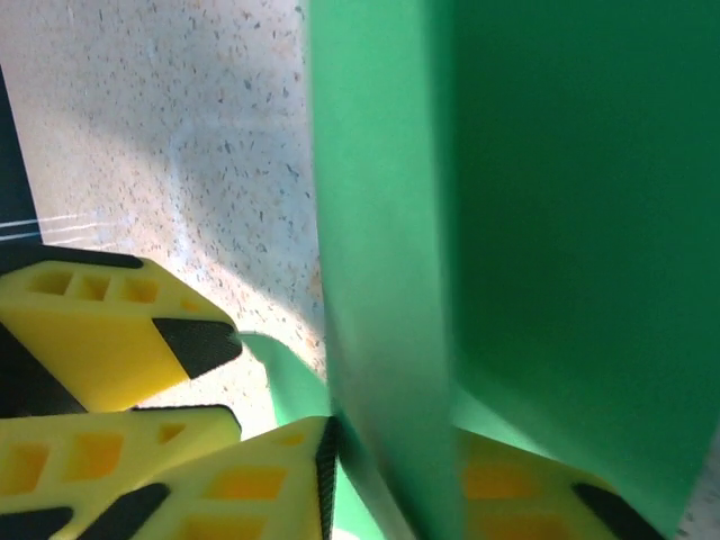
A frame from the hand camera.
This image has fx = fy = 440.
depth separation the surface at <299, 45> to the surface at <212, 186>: 5.8 centimetres
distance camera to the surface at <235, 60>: 14.2 centimetres
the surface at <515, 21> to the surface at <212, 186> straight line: 13.3 centimetres
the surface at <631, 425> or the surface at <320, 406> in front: the surface at <631, 425>
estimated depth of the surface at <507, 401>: 9.1 centimetres
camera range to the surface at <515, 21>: 7.3 centimetres
